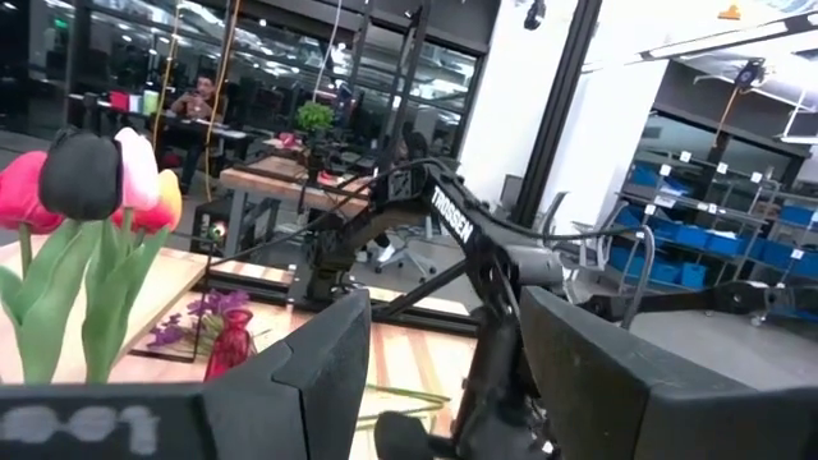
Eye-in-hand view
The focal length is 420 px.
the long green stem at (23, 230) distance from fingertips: 26.8 centimetres
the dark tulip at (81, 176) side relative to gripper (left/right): left
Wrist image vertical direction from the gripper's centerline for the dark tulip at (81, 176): up
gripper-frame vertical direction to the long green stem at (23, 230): down
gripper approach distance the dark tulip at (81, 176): 10.7 centimetres
